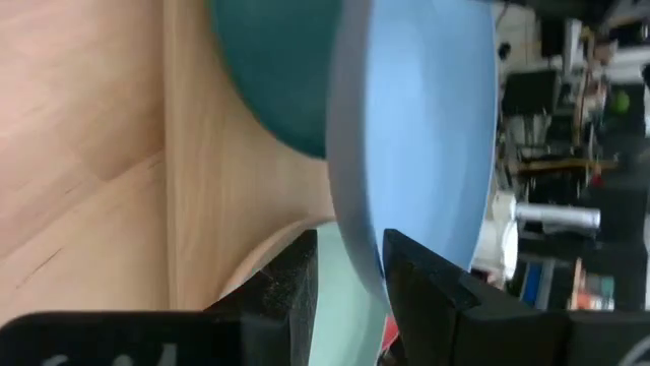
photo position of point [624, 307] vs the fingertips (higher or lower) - lower
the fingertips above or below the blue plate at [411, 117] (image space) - below
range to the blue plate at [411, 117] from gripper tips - 4.5 in
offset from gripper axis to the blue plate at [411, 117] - right by 1.7 in; up by 0.9 in
